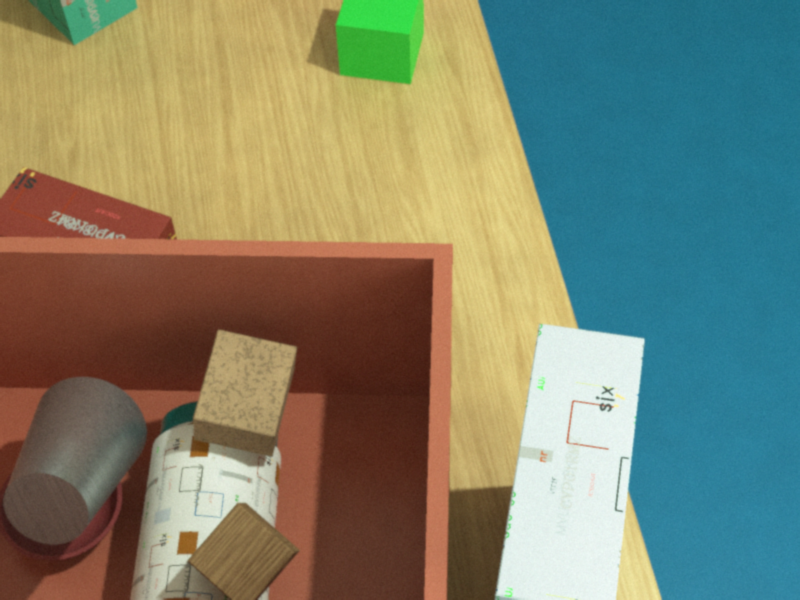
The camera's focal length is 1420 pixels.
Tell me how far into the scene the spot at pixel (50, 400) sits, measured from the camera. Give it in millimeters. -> 901mm
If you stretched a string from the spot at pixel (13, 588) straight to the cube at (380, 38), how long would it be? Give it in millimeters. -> 501mm
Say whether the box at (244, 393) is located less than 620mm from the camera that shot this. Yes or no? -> no
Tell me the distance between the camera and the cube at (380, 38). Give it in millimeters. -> 1124mm
